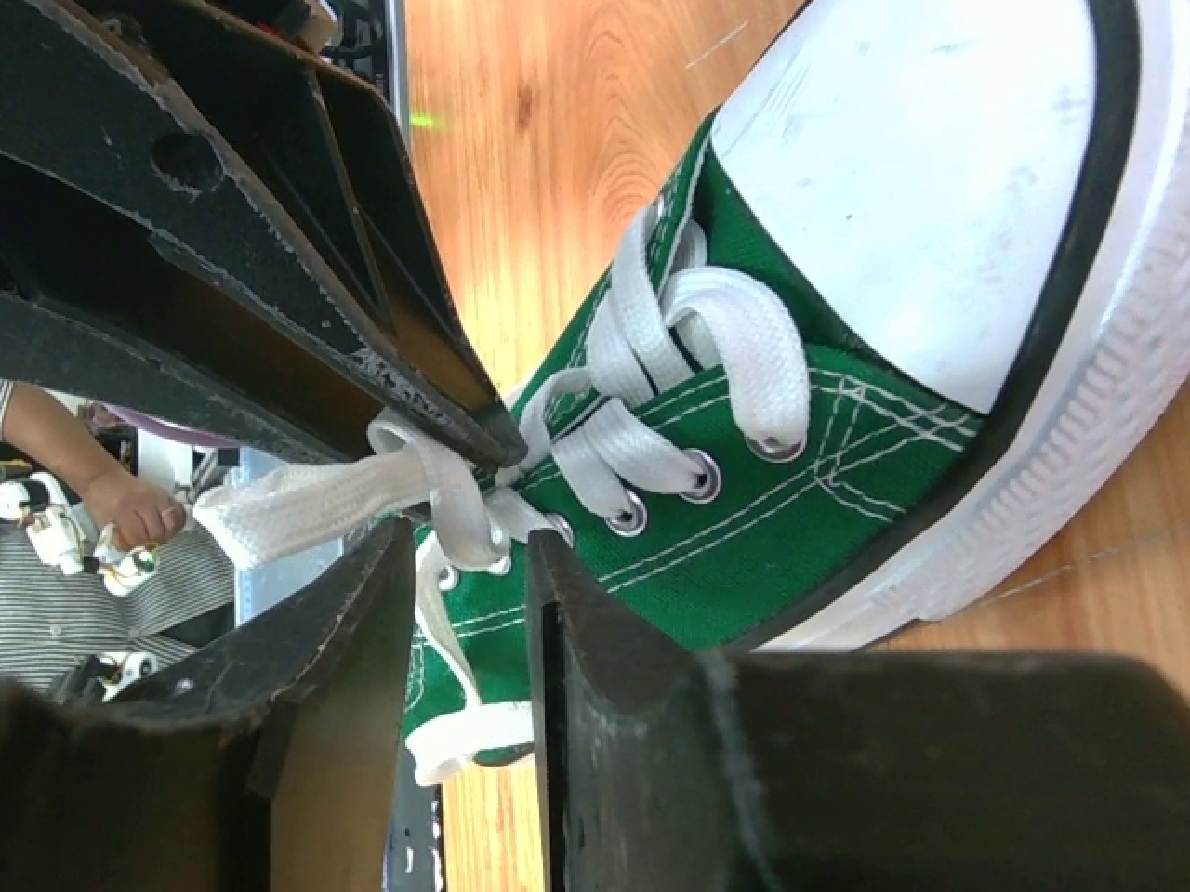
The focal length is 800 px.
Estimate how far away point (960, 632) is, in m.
0.14
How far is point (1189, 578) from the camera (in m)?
0.11
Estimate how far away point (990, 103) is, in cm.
9.4
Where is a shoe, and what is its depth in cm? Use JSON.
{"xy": [876, 352], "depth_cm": 11.0}
